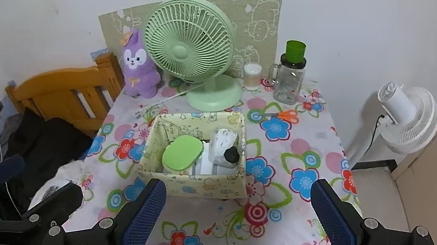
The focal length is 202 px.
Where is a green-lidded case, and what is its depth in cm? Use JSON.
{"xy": [182, 152], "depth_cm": 41.6}
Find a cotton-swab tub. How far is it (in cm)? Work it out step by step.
Position in the image: (252, 77)
Endpoints: (252, 62), (252, 88)
Apparent size = 88 - 62 = 26 px
Real size ~ 8.2 cm
Distance = focal length * real size / apparent size = 202 * 8.2 / 26 = 63.7 cm
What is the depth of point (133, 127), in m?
0.531
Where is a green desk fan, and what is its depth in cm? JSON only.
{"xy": [190, 50], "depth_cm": 38.5}
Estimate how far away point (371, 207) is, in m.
1.049
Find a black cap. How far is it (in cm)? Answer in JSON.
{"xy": [231, 154], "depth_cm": 38.4}
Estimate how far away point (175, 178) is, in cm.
32.6
